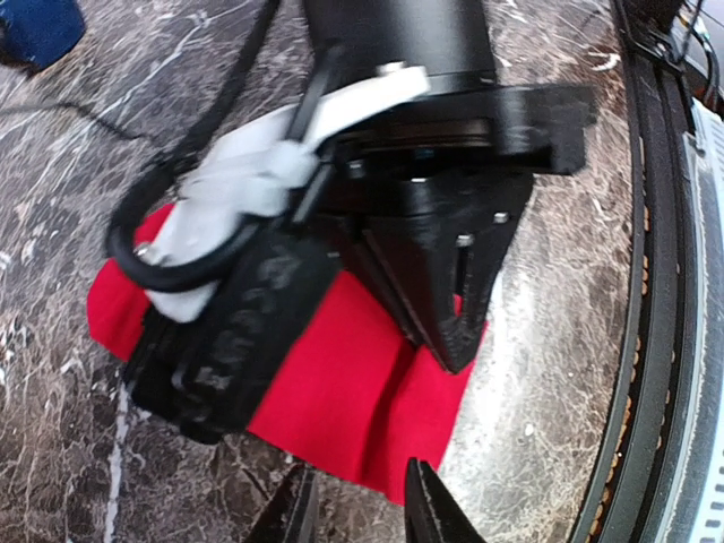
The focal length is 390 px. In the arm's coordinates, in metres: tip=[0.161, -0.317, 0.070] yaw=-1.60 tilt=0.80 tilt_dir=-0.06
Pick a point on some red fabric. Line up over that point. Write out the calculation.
Red fabric: at (358, 402)
Going straight down, the gripper lands at: (355, 457)
Gap right in the image: about 0.001 m
Gap up in the image: about 0.022 m
Image right, in the arm's axes = (cos(yaw), sin(yaw)) = (cos(-1.60), sin(-1.60)) = (-0.029, -1.000)
Image up, in the arm's axes = (-sin(yaw), cos(yaw)) = (1.000, -0.029)
Move = gap right * image right + gap up * image up = 0.001 * (-0.029, -1.000) + 0.022 * (1.000, -0.029) = (0.022, -0.002) m
Target = tip + move = (0.161, -0.317) + (0.022, -0.002) = (0.183, -0.319) m
Length of the move = sqrt(0.022^2 + (-0.002)^2) = 0.022 m
Lined up already (within 0.02 m)? 0.022 >= 0.02, so no
